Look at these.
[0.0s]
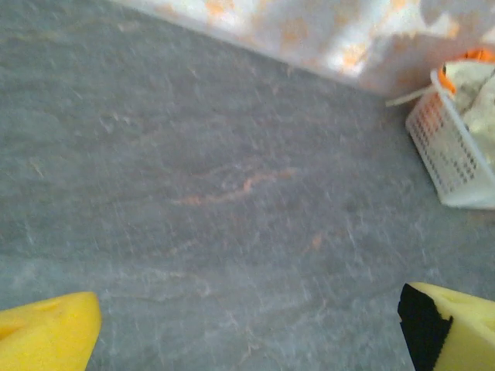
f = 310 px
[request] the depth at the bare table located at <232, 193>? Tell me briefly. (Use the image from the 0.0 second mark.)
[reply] Estimated at 36.9 cm.
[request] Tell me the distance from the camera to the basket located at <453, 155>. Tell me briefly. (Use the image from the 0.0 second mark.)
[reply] That's 50.2 cm.
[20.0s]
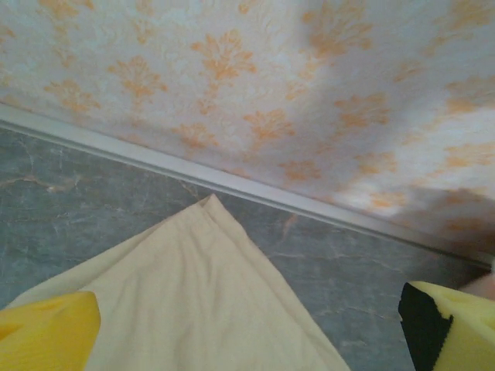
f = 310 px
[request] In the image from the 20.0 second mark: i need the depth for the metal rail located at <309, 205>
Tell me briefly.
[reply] Depth: 43.5 cm.
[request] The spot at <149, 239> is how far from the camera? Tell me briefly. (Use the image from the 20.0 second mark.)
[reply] 32.7 cm.
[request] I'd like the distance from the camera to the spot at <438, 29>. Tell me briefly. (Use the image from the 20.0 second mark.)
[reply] 21.9 cm, roughly.
